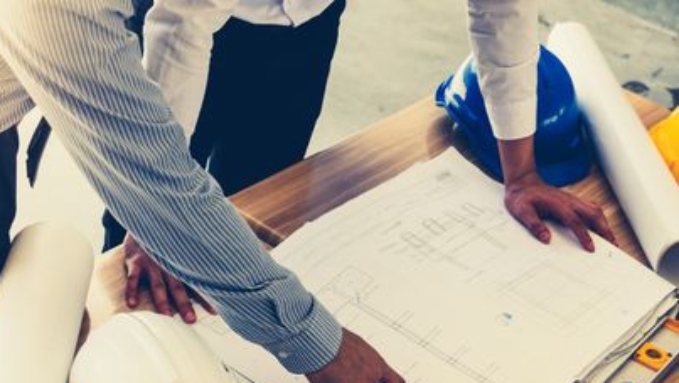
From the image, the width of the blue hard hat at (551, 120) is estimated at 0.21 metres.
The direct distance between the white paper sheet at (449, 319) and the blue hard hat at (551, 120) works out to 0.51 metres.
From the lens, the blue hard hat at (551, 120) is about 2.68 metres away.
